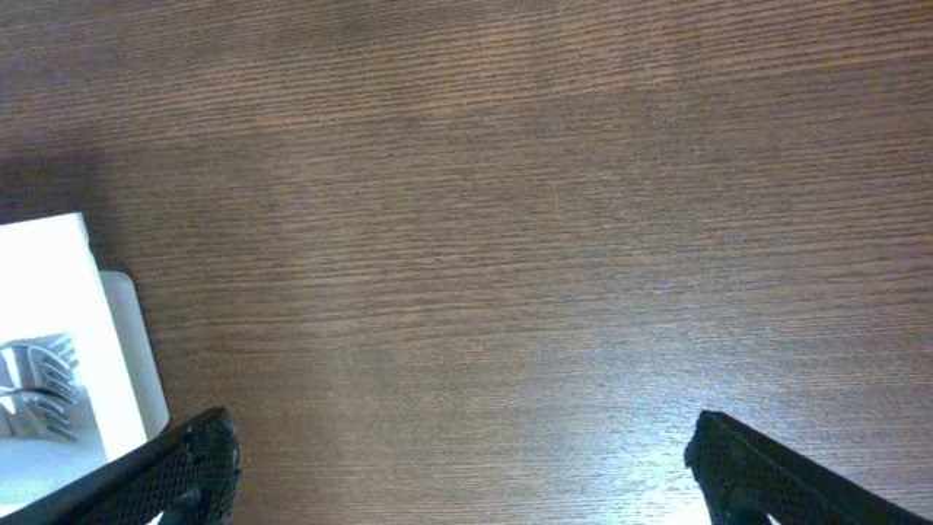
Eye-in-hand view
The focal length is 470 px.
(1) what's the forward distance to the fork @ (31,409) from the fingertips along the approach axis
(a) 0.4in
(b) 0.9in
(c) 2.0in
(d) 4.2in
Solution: d
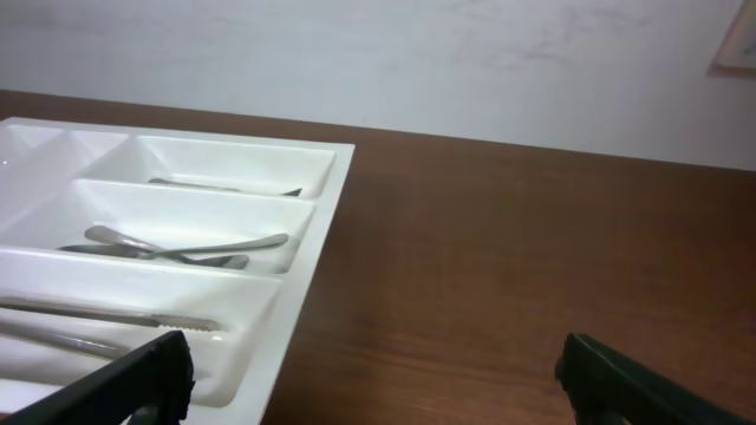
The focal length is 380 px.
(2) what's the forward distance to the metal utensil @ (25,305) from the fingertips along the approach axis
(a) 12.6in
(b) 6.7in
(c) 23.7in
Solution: b
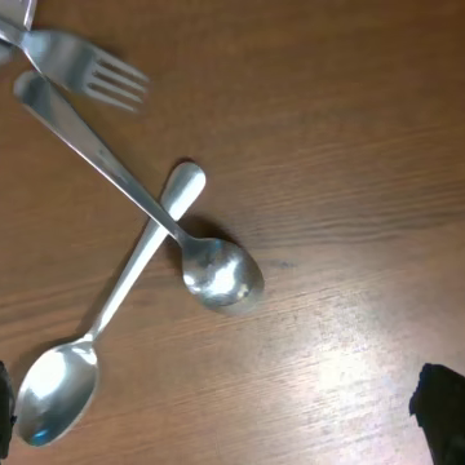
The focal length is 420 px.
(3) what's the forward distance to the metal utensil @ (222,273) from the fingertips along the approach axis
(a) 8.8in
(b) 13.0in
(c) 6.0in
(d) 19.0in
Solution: c
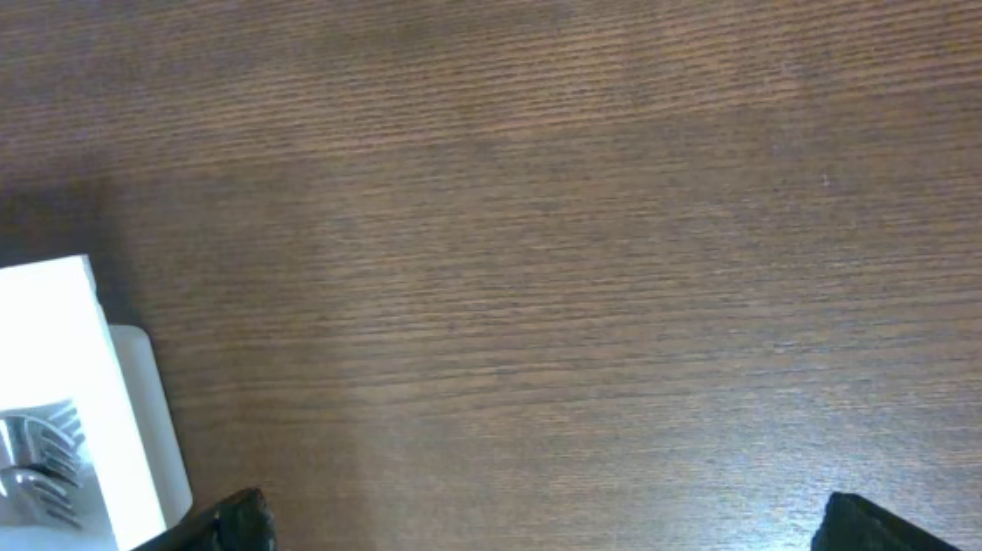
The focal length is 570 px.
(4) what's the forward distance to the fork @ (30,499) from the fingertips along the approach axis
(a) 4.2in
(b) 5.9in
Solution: a
